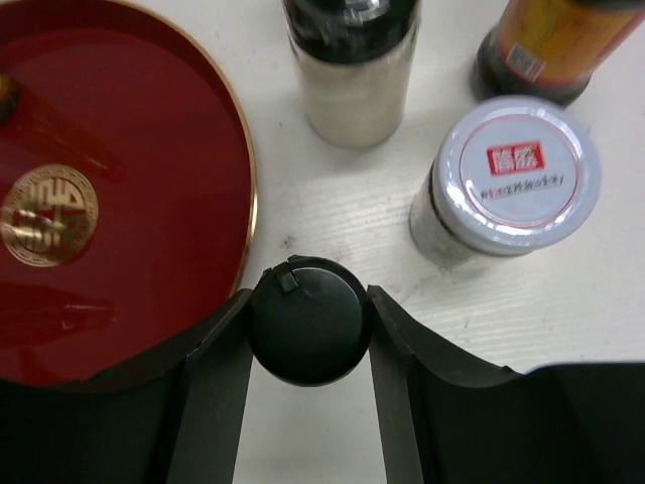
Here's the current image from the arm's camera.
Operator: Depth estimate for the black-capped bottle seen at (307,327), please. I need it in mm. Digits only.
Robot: 126
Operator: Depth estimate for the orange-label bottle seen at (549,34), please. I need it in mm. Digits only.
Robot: 179
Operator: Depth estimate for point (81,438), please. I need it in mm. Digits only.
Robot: 48
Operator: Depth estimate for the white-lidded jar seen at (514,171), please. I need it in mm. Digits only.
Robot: 151
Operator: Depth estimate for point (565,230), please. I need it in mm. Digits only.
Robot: 148
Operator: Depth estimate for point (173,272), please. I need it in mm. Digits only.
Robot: 252
